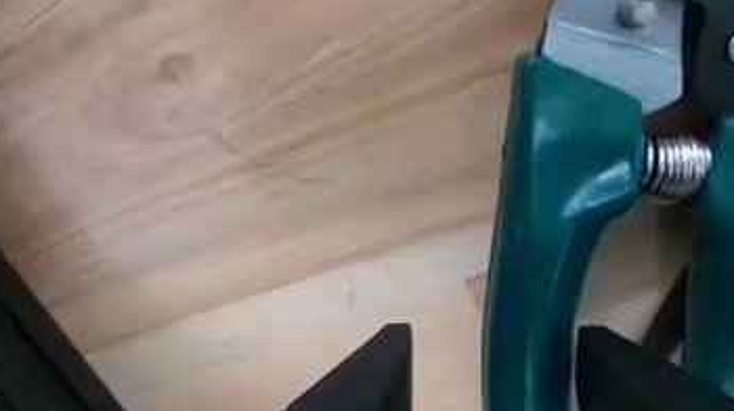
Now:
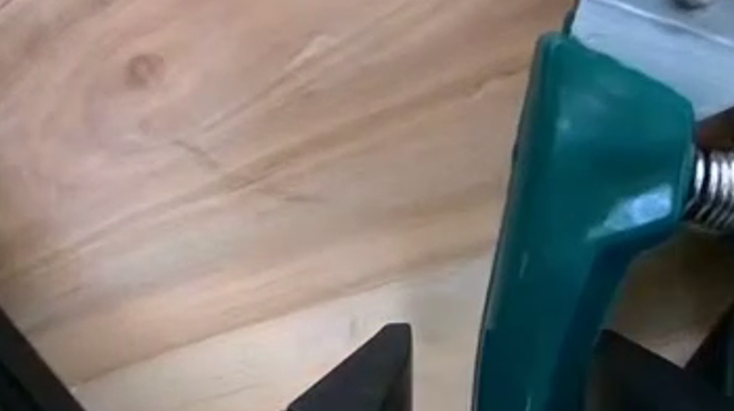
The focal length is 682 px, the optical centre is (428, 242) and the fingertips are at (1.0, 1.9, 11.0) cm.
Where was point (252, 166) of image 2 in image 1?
[268, 152]
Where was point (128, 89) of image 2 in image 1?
[160, 83]
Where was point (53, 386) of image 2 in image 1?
[71, 355]
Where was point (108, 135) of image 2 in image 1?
[138, 123]
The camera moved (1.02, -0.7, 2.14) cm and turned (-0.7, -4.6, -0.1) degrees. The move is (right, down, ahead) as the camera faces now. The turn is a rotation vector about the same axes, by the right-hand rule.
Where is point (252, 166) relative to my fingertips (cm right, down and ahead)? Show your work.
Match in image 1: (268, 152)
Lens distortion: small
Corrected for the turn = (268, 152) rotated by (0.7, 4.6, 0.1) degrees = (325, 145)
Shift in x = 325 - 252 = 73 px
Pixels from centre = 325 - 428 = -103 px
Depth = (focal length * move right - pixels from centre * move ahead) / shift = (682 * 1.02 - (-103) * 2.14) / 73 = (695.64 - (-220.42)) / 73 = 916.06 / 73 = 12.5 cm
Right of the camera = (x - centre x) * depth / focal length = (252 - 428) * 12.5 / 682 = -3.2 cm
Down from the camera = (y - centre y) * depth / focal length = (166 - 242) * 12.5 / 682 = -1.4 cm
From the fingertips = (right, down, depth) - fingertips = (-3.2, -1.4, 12.5) - (1.0, 1.9, 11.0) = (-4.2, -3.3, 1.5) cm
Between the fingers? no
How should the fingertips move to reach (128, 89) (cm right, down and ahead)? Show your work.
Match in image 1: (160, 83)
Lens distortion: small
Corrected for the turn = (160, 83) rotated by (0.7, 4.6, 0.1) degrees = (221, 78)
Shift in x = 221 - 128 = 93 px
Pixels from centre = 221 - 428 = -207 px
Depth = (focal length * move right - pixels from centre * move ahead) / shift = (682 * 1.02 - (-207) * 2.14) / 93 = (695.64 - (-442.98)) / 93 = 1138.62 / 93 = 12.2 cm
Right of the camera = (x - centre x) * depth / focal length = (128 - 428) * 12.2 / 682 = -5.4 cm
Down from the camera = (y - centre y) * depth / focal length = (89 - 242) * 12.2 / 682 = -2.7 cm
From the fingertips = (right, down, depth) - fingertips = (-5.4, -2.7, 12.2) - (1.0, 1.9, 11.0) = (-6.4, -4.6, 1.2) cm
Between the fingers? no
